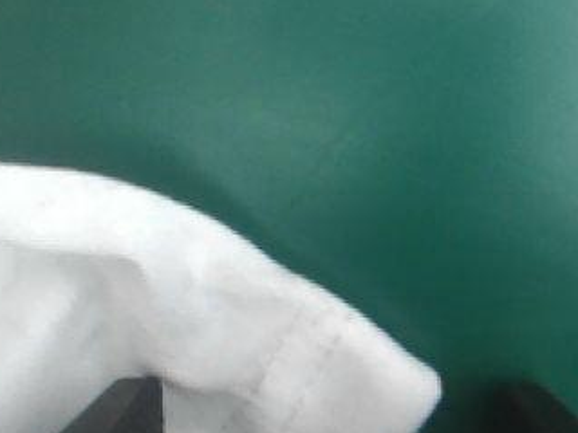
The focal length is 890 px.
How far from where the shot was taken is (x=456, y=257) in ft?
0.385

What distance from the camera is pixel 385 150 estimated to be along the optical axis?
0.116 meters

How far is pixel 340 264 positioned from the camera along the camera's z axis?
11.9 centimetres

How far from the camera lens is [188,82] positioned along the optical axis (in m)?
0.118

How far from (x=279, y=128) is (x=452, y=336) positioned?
1.43 inches

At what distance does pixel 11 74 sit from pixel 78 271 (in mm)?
28

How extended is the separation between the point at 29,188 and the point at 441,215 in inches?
2.06

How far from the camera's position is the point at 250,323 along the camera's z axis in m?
0.116

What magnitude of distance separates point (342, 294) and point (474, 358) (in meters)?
0.020

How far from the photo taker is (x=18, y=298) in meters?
0.119

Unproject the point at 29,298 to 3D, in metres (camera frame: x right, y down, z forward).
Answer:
(-0.034, 0.011, 0.119)

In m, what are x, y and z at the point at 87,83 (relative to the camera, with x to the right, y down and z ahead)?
(-0.027, -0.018, 0.120)

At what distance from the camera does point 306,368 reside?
116 millimetres

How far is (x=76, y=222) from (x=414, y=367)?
0.047 m

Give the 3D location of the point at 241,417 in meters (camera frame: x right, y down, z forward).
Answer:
(-0.006, 0.027, 0.120)

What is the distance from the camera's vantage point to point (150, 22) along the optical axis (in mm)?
117

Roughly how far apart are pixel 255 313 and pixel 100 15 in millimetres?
44

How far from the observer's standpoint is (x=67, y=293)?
0.119 m
